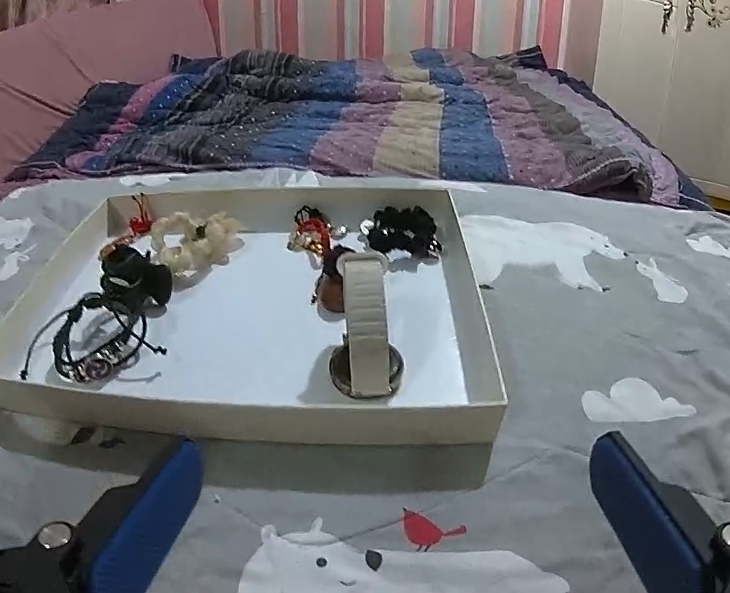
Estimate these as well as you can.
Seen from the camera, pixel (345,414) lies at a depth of 22.3 centimetres.
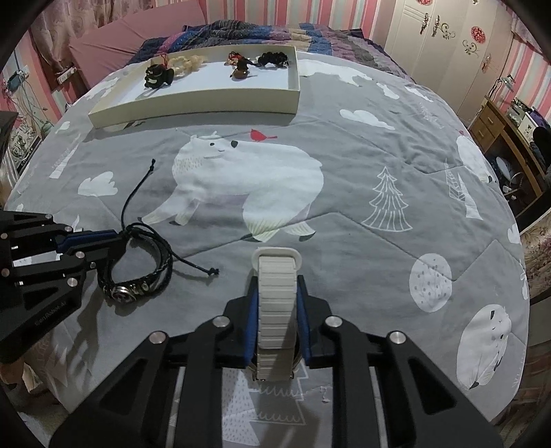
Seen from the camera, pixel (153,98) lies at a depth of 20.2 centimetres.
